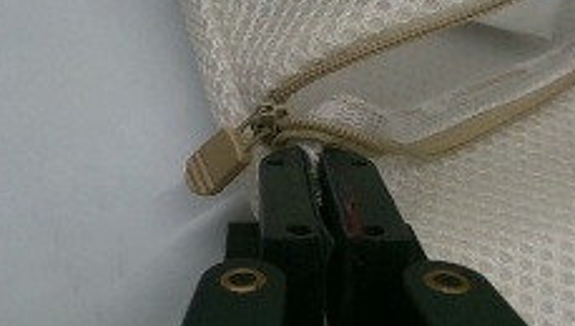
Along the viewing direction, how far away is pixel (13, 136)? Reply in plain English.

Close to 0.137 m.

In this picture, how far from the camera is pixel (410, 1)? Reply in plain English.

Roughly 0.147 m.

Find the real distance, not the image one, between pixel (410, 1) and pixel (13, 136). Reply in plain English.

approx 0.110 m

